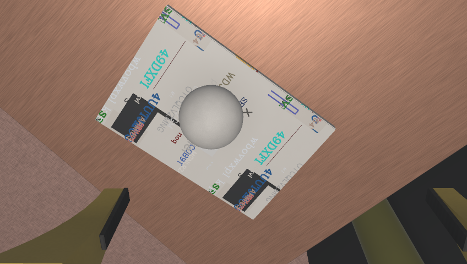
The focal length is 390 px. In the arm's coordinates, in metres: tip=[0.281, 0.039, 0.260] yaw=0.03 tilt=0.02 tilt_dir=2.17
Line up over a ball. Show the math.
Ball: pixel (211, 117)
Going straight down, the gripper lands at: (258, 36)
Gap right in the picture: about -0.049 m
Gap up in the picture: about -0.068 m
Picture right, in the arm's axes = (cos(yaw), sin(yaw)) = (cos(0.03), sin(0.03)) = (1.000, 0.030)
Picture up, in the arm's axes = (-sin(yaw), cos(yaw)) = (-0.030, 1.000)
Move = gap right * picture right + gap up * picture up = -0.049 * (1.000, 0.030) + (-0.068) * (-0.030, 1.000) = (-0.047, -0.069) m
Goal = tip + move = (0.281, 0.039) + (-0.047, -0.069) = (0.234, -0.030) m
Length of the move = sqrt((-0.047)^2 + (-0.069)^2) = 0.083 m
Lined up to begin with (within 0.02 m)? 0.083 >= 0.02, so no
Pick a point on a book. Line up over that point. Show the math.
Book: pixel (265, 104)
Going straight down, the gripper lands at: (258, 36)
Gap right in the picture: about 0.009 m
Gap up in the picture: about -0.078 m
Picture right, in the arm's axes = (cos(yaw), sin(yaw)) = (cos(0.03), sin(0.03)) = (1.000, 0.030)
Picture up, in the arm's axes = (-sin(yaw), cos(yaw)) = (-0.030, 1.000)
Move = gap right * picture right + gap up * picture up = 0.009 * (1.000, 0.030) + (-0.078) * (-0.030, 1.000) = (0.011, -0.078) m
Goal = tip + move = (0.281, 0.039) + (0.011, -0.078) = (0.292, -0.039) m
Length of the move = sqrt(0.011^2 + (-0.078)^2) = 0.079 m
Lined up to begin with (within 0.02 m)? 0.079 >= 0.02, so no
